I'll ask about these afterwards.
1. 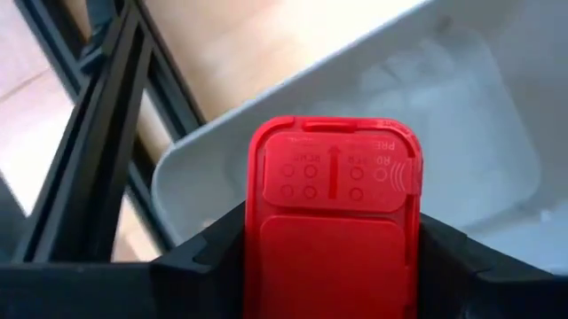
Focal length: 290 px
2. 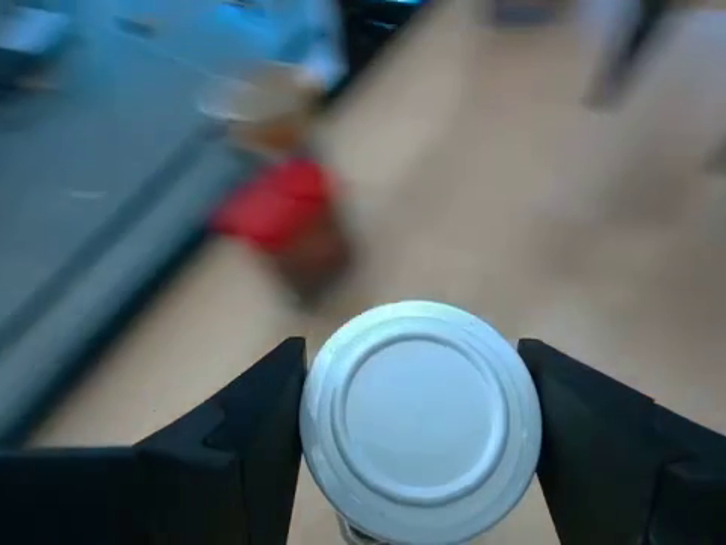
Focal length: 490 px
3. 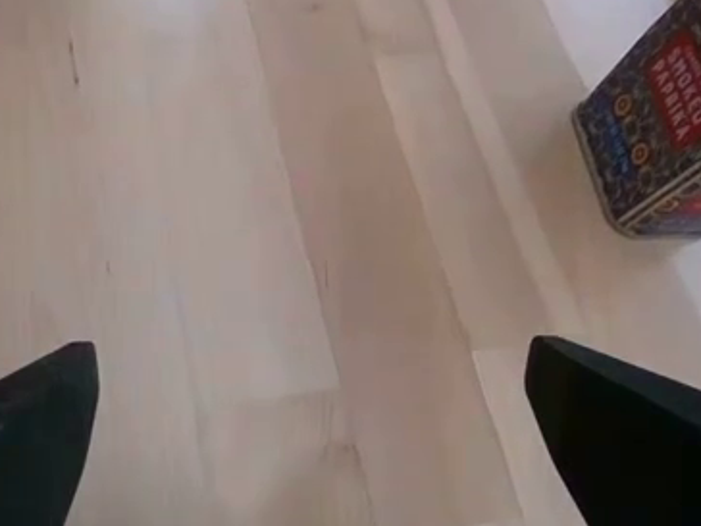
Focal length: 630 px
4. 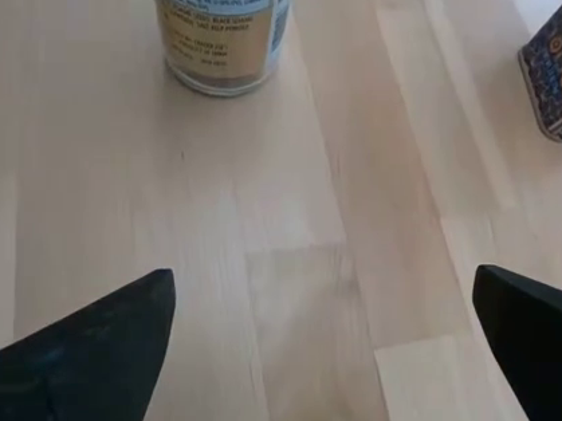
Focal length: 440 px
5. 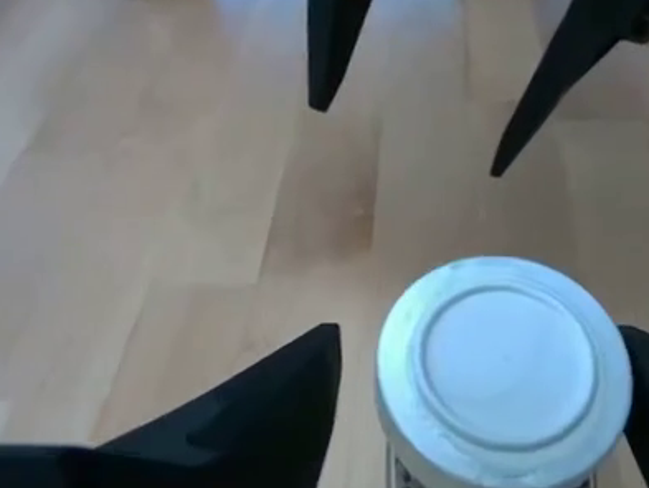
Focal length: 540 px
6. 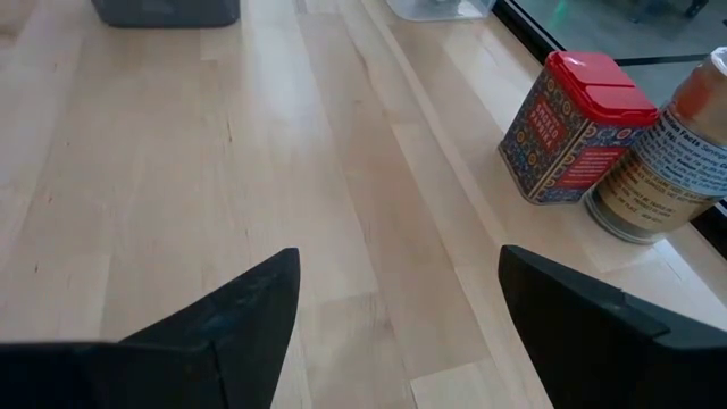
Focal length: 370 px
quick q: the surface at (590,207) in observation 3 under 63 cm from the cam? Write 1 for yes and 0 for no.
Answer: 1
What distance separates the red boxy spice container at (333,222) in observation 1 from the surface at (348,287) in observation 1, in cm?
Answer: 1.8 cm.
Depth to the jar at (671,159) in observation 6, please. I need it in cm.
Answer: 20.2 cm.
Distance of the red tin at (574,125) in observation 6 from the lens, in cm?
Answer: 21.5 cm.
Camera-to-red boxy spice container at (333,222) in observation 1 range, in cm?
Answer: 7.8 cm.
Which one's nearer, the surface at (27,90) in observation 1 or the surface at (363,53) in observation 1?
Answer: The surface at (363,53) in observation 1.
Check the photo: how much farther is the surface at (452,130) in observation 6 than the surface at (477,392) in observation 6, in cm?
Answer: 12.0 cm.
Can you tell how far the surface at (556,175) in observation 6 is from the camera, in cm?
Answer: 23.8 cm.
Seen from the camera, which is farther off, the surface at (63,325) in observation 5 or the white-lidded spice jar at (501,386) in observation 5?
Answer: The surface at (63,325) in observation 5.
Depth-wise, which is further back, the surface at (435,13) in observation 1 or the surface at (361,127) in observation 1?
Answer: The surface at (435,13) in observation 1.
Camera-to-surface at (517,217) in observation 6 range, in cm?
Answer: 25.2 cm.
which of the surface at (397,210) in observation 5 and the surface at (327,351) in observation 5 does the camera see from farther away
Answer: The surface at (397,210) in observation 5.
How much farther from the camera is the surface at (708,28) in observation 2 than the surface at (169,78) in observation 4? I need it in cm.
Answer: 20.5 cm.
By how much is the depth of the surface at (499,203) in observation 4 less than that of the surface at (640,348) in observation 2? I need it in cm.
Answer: 6.5 cm.
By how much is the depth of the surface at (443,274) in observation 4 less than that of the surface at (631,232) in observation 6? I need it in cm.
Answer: 4.2 cm.
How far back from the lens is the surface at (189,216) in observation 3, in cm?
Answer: 21.4 cm.
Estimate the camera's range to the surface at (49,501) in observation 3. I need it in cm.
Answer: 8.2 cm.
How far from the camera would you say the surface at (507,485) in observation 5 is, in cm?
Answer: 7.8 cm.
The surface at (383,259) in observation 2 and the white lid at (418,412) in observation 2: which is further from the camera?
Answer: The surface at (383,259) in observation 2.
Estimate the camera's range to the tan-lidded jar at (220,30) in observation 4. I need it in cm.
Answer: 17.3 cm.
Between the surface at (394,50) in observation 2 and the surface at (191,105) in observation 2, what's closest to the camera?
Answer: The surface at (394,50) in observation 2.
